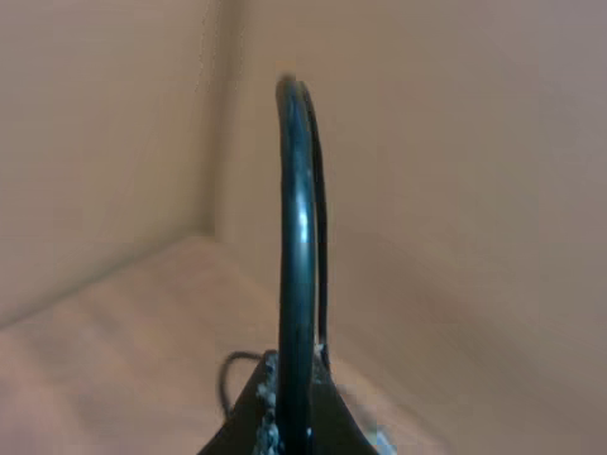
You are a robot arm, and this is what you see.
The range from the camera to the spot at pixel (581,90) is 36.2 cm.
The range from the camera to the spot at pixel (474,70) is 41.5 cm.
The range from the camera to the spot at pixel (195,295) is 74.5 cm.
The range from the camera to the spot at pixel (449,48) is 42.3 cm.
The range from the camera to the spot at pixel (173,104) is 63.7 cm.
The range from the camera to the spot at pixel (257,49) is 60.5 cm.
